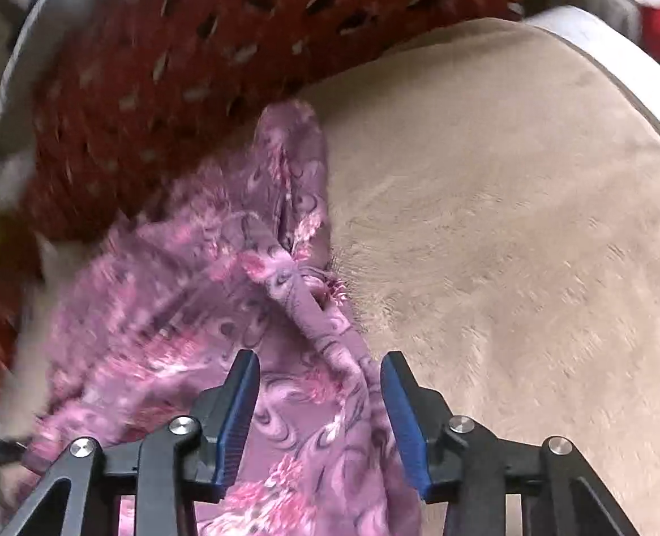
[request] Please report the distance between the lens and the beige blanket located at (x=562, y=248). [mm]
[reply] around 131 mm
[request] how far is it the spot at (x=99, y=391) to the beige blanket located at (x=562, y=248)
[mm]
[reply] around 360 mm
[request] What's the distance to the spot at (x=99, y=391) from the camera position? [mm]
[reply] around 255 mm
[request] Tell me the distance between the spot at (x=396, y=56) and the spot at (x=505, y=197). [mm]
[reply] around 208 mm
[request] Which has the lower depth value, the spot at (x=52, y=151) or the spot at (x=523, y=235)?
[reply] the spot at (x=523, y=235)
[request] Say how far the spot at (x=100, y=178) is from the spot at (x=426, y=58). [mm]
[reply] around 557 mm
